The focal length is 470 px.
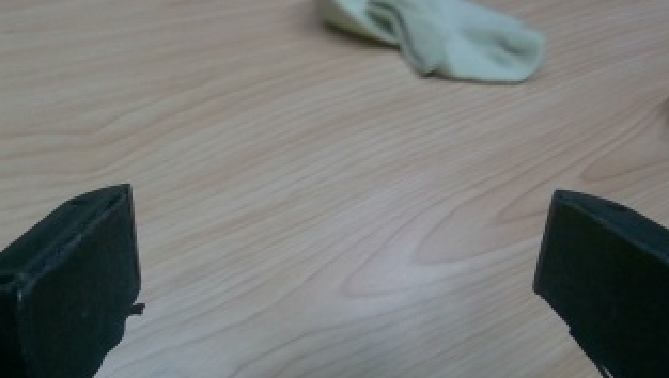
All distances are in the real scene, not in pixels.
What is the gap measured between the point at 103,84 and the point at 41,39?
2.52 inches

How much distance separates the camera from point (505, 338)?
143 mm

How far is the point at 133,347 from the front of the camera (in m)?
0.127

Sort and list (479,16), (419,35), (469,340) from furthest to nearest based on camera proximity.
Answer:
(479,16) > (419,35) > (469,340)

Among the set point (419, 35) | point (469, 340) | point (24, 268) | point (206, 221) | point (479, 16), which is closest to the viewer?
point (24, 268)

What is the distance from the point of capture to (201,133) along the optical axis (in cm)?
19.7

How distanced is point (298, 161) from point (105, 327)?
120 millimetres

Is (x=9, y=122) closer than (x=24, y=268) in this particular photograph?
No

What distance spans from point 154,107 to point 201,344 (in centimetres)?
12.1

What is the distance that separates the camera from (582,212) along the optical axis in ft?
0.288

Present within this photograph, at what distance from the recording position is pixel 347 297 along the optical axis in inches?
5.79

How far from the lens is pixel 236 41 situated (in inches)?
10.14

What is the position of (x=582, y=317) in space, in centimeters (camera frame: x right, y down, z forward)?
(4.5, 2.4, 8.8)

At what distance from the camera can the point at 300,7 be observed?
0.296 meters

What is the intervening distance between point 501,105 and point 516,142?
0.094ft

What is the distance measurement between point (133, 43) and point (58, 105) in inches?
2.49

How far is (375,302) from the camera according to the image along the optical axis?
0.147 metres

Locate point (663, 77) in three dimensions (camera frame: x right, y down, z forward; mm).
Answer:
(178, -60, 268)

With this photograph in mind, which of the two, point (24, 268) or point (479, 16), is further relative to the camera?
point (479, 16)

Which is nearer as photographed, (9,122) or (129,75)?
(9,122)

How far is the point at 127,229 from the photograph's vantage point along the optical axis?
87 millimetres

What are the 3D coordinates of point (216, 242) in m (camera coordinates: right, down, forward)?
(-0.041, 0.018, 0.157)

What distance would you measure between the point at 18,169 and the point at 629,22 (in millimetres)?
363
